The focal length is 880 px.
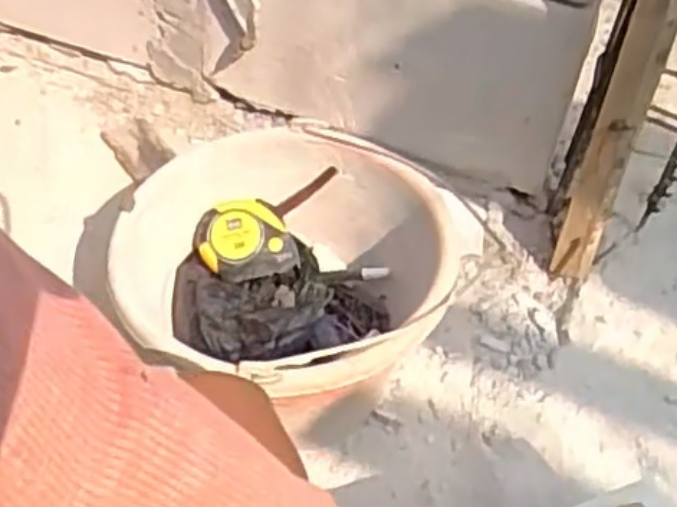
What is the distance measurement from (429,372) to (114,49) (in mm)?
481

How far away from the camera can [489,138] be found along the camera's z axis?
2.635 feet

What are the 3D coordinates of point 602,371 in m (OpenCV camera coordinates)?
(0.214, 0.095, 0.722)

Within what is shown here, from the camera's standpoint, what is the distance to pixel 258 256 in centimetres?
67.9

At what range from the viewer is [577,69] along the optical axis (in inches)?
28.50

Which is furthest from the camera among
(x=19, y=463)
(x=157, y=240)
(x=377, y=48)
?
(x=377, y=48)

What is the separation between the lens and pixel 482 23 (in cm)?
72.3

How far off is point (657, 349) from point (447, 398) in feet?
0.600

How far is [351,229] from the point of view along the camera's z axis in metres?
0.720

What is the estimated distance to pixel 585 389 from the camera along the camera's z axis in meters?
0.706

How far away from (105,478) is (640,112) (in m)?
0.534

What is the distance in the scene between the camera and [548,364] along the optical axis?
0.726m

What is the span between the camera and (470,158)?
0.824 meters

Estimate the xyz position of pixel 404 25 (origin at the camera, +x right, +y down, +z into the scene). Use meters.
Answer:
(0.058, -0.200, 0.761)

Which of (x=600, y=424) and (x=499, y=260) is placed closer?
(x=600, y=424)

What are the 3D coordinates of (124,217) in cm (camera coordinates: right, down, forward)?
(-15.5, -2.6, 63.6)

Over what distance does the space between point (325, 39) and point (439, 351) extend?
0.305 meters

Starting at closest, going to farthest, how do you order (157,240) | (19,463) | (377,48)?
1. (19,463)
2. (157,240)
3. (377,48)

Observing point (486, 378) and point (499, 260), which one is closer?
point (486, 378)

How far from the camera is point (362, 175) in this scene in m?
0.695

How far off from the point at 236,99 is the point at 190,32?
81 millimetres

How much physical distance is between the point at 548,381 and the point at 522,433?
5.6 centimetres

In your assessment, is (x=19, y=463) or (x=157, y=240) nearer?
(x=19, y=463)
